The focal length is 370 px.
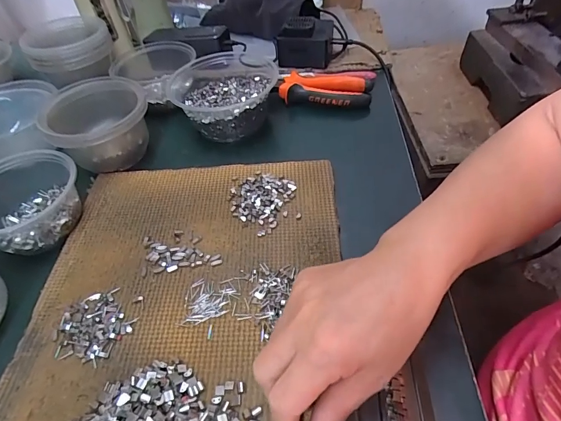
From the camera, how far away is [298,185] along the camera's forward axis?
383 mm

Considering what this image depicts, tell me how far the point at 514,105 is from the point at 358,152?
0.626 ft

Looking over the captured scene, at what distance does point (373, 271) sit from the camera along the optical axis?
0.224m

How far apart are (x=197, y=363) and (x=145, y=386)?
38 mm

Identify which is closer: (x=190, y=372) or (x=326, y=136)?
(x=190, y=372)

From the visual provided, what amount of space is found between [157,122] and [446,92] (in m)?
0.408

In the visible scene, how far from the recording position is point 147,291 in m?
0.316

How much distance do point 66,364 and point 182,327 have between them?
0.090 meters

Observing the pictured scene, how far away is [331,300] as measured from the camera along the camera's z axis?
0.212 metres

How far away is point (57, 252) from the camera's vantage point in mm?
362

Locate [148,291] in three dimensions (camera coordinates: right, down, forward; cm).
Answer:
(-11.4, 7.0, 31.7)

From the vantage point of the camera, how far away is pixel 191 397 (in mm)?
253

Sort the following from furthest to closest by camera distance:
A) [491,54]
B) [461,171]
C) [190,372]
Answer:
[491,54] > [461,171] > [190,372]

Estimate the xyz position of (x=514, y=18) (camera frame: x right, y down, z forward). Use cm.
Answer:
(31.3, -25.7, 49.1)

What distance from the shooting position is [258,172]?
0.400 metres

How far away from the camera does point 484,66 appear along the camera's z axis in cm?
49.0

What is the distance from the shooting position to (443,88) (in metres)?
0.536

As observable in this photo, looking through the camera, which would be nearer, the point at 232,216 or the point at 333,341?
the point at 333,341

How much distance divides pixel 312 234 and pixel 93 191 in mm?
253

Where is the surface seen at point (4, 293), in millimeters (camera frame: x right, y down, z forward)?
(-246, 74, 326)

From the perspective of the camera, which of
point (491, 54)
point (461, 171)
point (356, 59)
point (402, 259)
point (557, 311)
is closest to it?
point (402, 259)

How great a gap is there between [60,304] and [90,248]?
60mm

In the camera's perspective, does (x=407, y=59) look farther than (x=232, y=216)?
Yes
